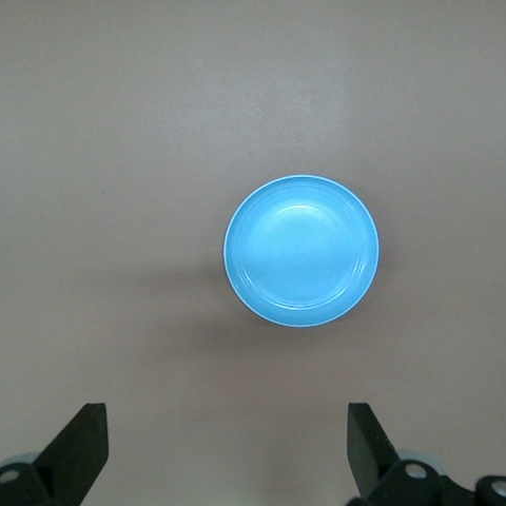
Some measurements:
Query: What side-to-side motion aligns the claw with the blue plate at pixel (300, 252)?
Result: 0.071 m to the right, roughly.
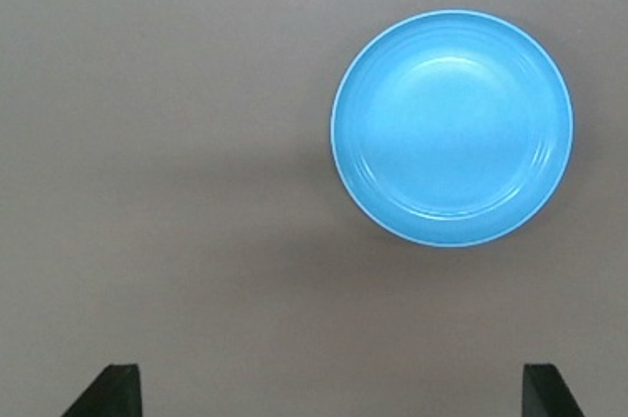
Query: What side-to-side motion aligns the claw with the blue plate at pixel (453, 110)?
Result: 0.076 m to the right, roughly.
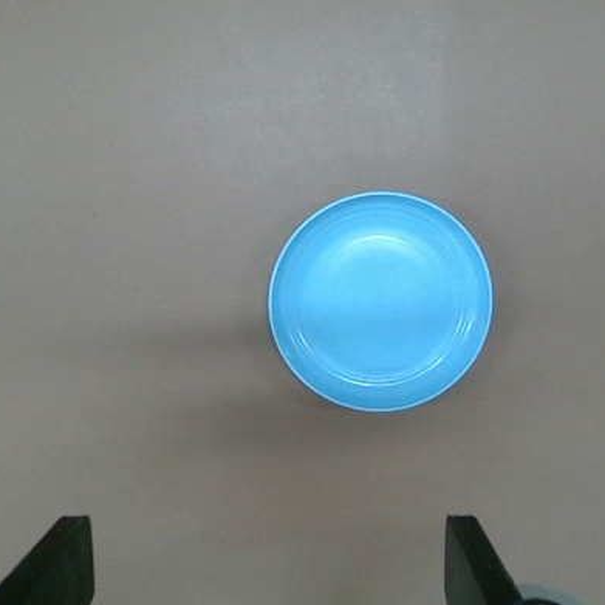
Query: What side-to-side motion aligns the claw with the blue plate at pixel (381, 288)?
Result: 0.076 m to the right, roughly.
